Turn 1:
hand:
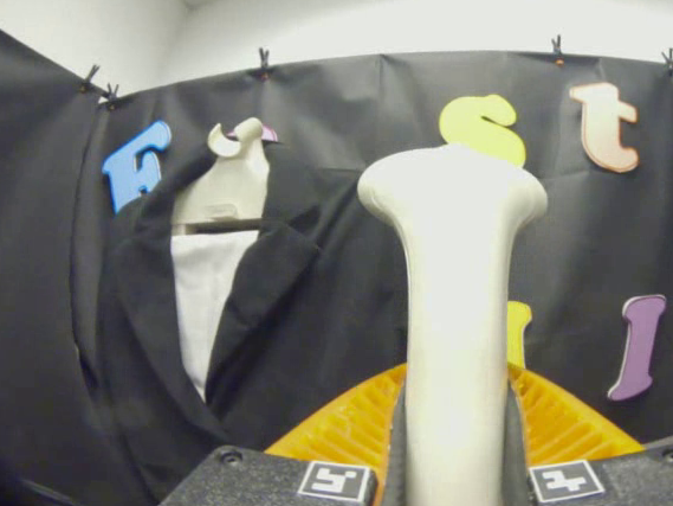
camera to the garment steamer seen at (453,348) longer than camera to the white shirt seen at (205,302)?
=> no
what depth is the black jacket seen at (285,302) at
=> 0.330m
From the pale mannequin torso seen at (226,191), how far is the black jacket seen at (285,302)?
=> 0.160m
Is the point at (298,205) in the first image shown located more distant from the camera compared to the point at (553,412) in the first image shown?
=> yes
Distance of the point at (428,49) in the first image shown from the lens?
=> 0.861m
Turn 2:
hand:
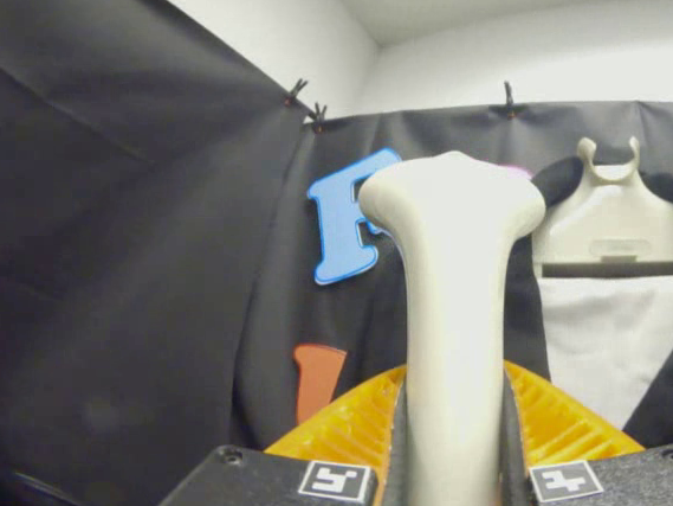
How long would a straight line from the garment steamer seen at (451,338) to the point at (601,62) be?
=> 1.516m
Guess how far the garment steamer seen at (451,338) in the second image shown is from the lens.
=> 0.118m
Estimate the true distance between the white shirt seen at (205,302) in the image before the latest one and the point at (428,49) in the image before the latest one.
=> 0.909m
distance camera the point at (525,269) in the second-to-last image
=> 0.691m
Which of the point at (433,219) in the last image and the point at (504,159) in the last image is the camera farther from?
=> the point at (504,159) in the last image
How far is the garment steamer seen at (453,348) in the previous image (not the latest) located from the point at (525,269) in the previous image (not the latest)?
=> 0.668m
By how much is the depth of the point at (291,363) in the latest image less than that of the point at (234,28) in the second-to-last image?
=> 0.742m
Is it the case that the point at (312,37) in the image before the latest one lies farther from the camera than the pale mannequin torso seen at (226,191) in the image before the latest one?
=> yes
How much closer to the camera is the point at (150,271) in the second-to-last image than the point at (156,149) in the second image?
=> 0.310m
